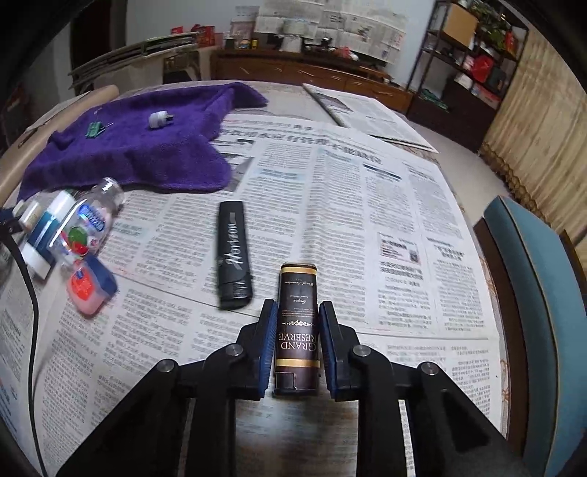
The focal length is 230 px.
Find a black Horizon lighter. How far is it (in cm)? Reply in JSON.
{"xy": [233, 270], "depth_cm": 12.9}
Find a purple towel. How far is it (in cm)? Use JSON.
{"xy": [174, 156], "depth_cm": 16.0}
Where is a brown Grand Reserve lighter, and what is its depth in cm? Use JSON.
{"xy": [296, 343], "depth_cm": 10.6}
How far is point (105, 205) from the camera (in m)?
0.128
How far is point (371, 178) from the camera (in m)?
0.225
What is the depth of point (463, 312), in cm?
14.6
